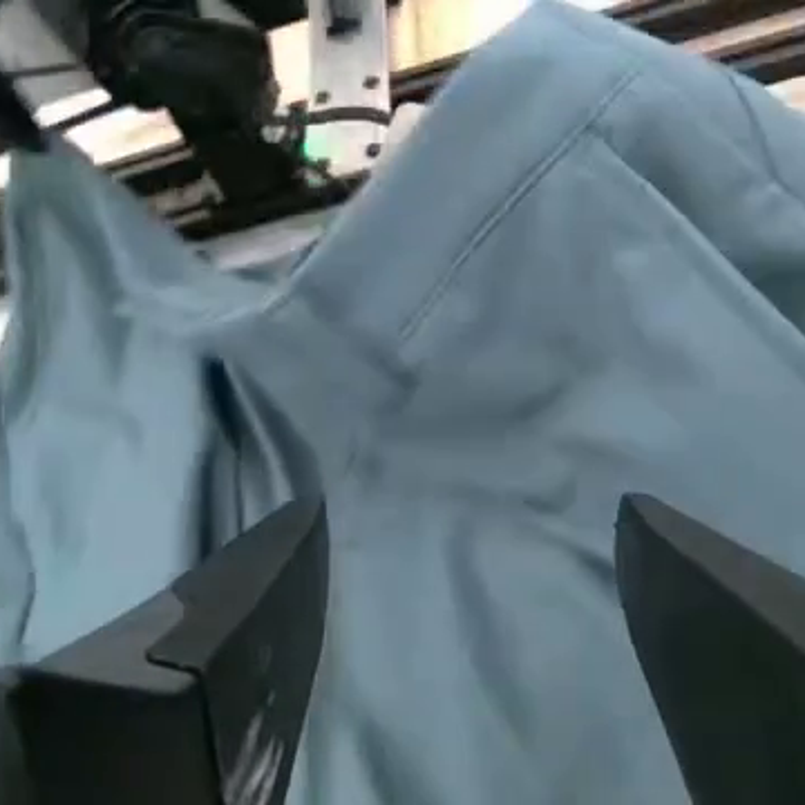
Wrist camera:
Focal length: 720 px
(1) whats the distance to the dark teal-green cloth garment @ (618, 302) from the gripper fingers
In cm, please. Round it. Number only.
Solution: 18
